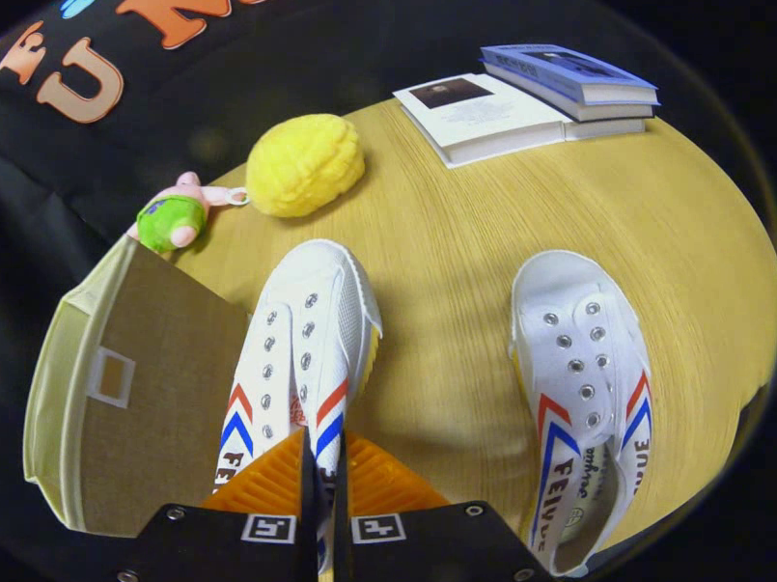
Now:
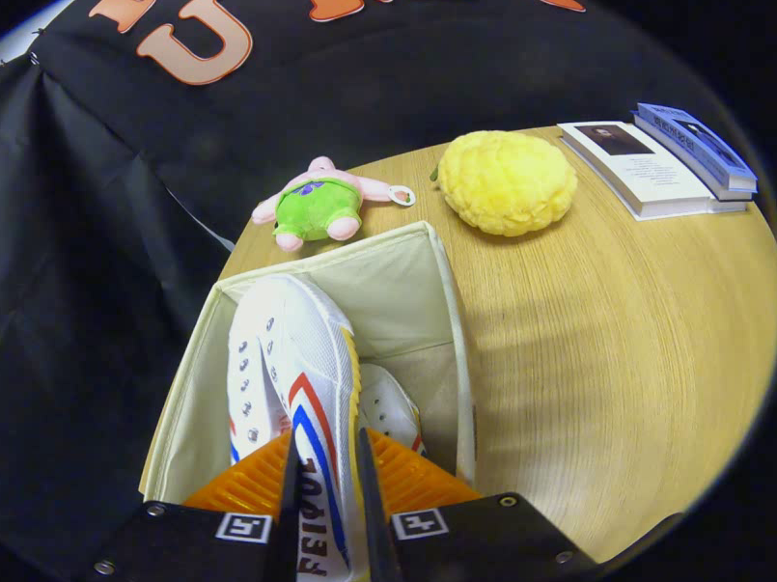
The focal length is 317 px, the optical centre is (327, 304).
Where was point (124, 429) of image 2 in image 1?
hidden
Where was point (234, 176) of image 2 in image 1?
[133, 198]
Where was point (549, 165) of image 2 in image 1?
[313, 139]
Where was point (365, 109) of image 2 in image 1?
[224, 120]
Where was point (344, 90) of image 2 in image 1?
[203, 107]
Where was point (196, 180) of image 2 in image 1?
[104, 207]
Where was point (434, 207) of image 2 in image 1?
hidden
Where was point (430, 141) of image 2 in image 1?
hidden
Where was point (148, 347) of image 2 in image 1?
hidden
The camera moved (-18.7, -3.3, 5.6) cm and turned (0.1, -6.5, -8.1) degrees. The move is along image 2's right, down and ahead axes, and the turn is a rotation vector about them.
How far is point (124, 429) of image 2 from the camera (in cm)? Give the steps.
Same point in image 1: hidden, so can't triangulate
Depth by eye ≈ 69.8 cm
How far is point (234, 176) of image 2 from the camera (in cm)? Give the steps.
Same point in image 1: (133, 198)
Lens distortion: too large to triangulate
Depth by eye ≈ 82.6 cm
